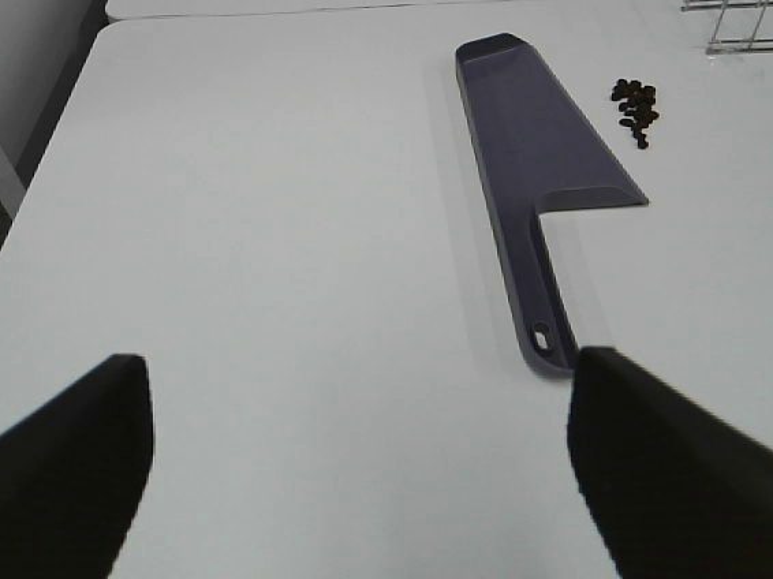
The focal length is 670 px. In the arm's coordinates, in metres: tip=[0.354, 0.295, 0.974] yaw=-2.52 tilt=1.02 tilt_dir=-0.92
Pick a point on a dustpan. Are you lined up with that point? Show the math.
Dustpan: pixel (540, 168)
Going straight down, the gripper lands: below the picture
Gap right in the picture ≈ 0.132 m
Gap up in the picture ≈ 0.291 m
Picture right, in the arm's axes = (cos(yaw), sin(yaw)) = (cos(-2.52), sin(-2.52)) = (-0.813, -0.582)
Picture up, in the arm's axes = (-sin(yaw), cos(yaw)) = (0.582, -0.813)
Move = gap right × picture right + gap up × picture up = 0.132 × (-0.813, -0.582) + 0.291 × (0.582, -0.813) = (0.062, -0.313) m
New position = tip + move = (0.354, 0.295) + (0.062, -0.313) = (0.416, -0.018) m
Distance to move = √(0.062² + (-0.313)²) = 0.319 m
Lined up (within 0.02 m)? 0.319 ≥ 0.02, so no
